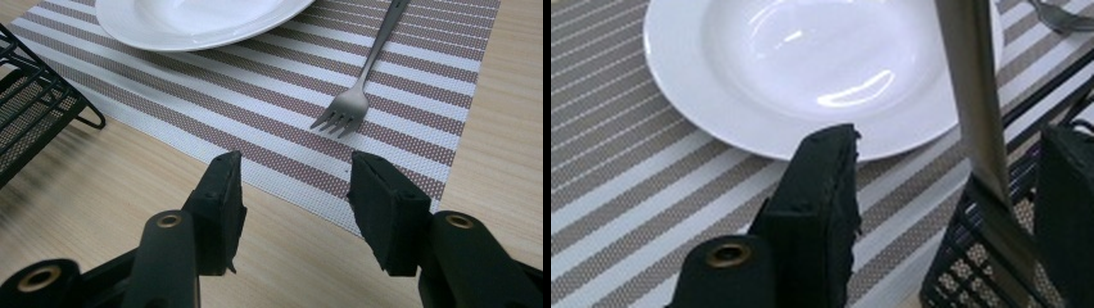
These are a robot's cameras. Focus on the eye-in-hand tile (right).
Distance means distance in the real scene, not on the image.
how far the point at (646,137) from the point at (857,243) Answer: 13.6 cm
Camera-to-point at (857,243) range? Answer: 27.5 cm
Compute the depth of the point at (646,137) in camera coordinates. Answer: 31.7 cm
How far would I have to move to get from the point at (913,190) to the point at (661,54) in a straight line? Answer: 15.8 cm
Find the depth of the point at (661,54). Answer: 30.5 cm
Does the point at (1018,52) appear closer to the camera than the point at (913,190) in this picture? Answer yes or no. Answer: no
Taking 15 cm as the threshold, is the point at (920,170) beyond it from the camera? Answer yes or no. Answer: yes
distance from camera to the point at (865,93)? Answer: 32.0 cm
